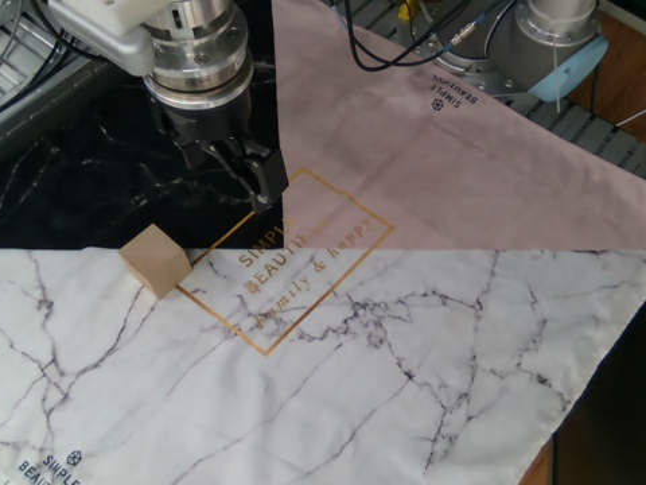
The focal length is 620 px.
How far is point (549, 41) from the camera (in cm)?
82.4
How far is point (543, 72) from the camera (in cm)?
86.7
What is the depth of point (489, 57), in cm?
93.7
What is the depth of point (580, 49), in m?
0.84
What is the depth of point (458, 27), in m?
0.95
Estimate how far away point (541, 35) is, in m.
0.83
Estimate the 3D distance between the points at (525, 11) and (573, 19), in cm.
7.0
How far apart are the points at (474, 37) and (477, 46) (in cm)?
1.7
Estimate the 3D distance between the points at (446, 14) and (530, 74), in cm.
17.2
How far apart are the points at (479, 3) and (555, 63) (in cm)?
14.5
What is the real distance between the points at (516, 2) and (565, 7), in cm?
12.3
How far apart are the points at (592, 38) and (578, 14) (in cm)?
6.3
